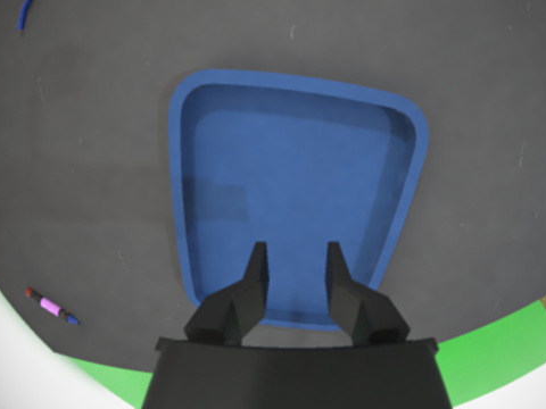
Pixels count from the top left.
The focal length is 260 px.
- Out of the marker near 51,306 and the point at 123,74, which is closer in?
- The point at 123,74 is nearer.
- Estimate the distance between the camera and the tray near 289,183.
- Roughly 15.1cm.
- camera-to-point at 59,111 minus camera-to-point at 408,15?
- Estimated 4.6cm.
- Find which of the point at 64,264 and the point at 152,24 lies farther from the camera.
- The more distant is the point at 64,264.
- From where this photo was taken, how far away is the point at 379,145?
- Its depth is about 13.4cm.
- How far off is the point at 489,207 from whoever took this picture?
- Approximately 14.3cm.
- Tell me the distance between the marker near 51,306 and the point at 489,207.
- ~51.4cm
